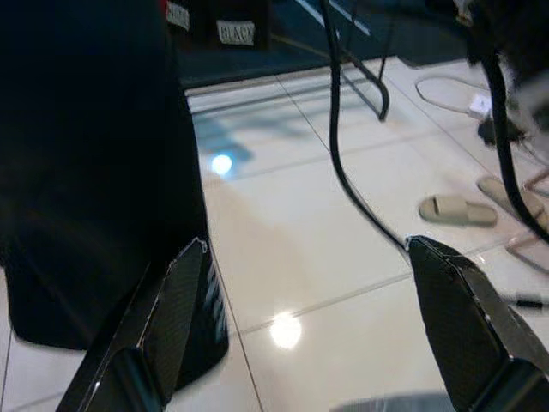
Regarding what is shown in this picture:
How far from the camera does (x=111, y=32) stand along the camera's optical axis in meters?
0.07

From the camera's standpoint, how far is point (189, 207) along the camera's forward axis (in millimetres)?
99

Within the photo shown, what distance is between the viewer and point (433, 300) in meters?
0.09

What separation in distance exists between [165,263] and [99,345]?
0.02 metres

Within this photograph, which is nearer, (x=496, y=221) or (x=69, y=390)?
(x=69, y=390)

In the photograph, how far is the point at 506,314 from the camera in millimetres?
74

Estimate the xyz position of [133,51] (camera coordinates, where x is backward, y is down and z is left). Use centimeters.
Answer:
(-7.6, -3.4, 3.1)

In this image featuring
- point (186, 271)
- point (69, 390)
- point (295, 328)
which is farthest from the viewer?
point (295, 328)

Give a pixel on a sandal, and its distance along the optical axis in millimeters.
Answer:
(455, 210), 923 millimeters

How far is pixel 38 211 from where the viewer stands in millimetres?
92

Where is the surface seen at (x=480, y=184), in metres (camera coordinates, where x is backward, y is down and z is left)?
(-1.005, -0.059, -0.600)

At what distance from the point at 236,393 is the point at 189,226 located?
2.349ft

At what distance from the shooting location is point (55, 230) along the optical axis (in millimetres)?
93

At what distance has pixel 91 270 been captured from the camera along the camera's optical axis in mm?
102

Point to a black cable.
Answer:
(335,151)

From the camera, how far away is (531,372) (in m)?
0.07

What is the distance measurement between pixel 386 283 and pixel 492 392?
32.08 inches

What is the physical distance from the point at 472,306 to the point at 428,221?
925 millimetres

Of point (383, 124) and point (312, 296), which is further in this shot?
point (383, 124)
